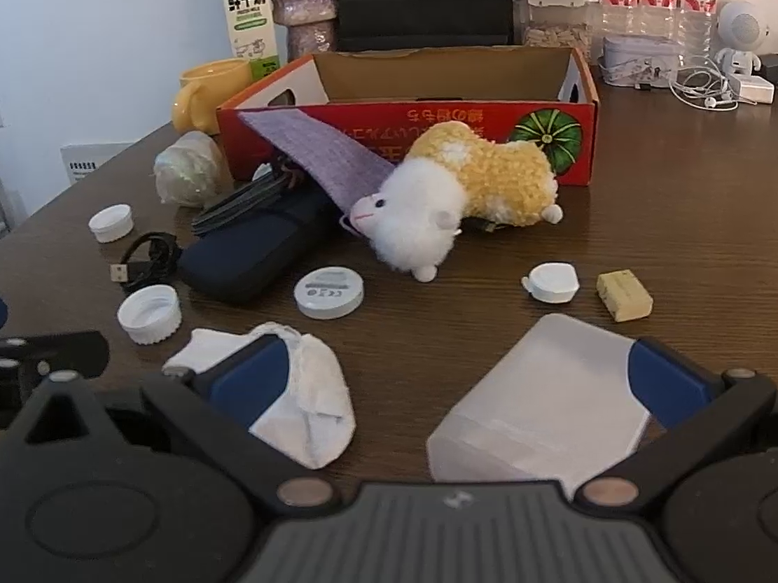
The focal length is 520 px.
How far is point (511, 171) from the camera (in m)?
0.338
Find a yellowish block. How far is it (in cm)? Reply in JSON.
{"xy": [624, 295], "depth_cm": 28.0}
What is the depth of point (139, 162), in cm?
53.7
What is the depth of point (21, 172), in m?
1.256
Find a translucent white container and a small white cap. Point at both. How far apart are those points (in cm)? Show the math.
Translucent white container: at (542, 411), depth ≈ 18.0 cm
Small white cap: at (552, 282), depth ≈ 29.5 cm
Gap in the image plane ≈ 4.1 cm
Depth gap = 29.5 - 18.0 = 11.5 cm
Total distance = √(gap in the image plane² + depth gap²) = √(4.1² + 11.5²) = 12.2 cm
